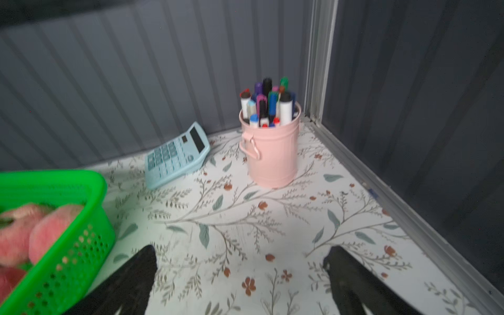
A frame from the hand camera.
Prompt: Would the jaws have to travel up or down in the wrist-cam image to be aimed directly at the basket at <56, 282>?
Response: Down.

Prompt: How far should you strafe to line up with the pink peach at <48, 231>?
Response: 26.1 centimetres to the left.

Prompt: How far across, left or right, is the basket at <56, 282> from the jaws?
Response: 20.0 centimetres to the left.

Prompt: Going 11 centimetres along the direction the fingers point: short of the basket at <56, 282> still?
Response: No.

Prompt: How much farther forward along the gripper's pointing direction is the pink peach at <48, 231> than the fingertips?
Response: 10.1 centimetres.

